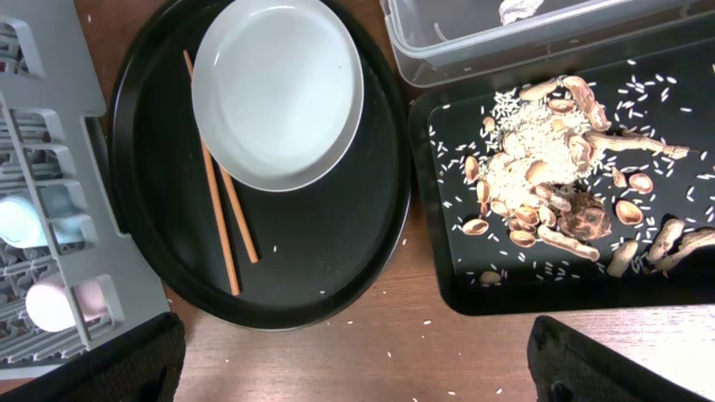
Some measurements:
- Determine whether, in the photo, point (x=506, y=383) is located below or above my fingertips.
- below
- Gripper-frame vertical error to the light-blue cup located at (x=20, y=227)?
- 11.0 centimetres down
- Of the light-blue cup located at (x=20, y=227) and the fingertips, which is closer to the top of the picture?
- the light-blue cup located at (x=20, y=227)
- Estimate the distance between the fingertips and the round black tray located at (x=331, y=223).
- 27.4 centimetres
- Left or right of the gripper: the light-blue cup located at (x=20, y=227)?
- left
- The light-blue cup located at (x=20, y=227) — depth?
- 37.4 centimetres
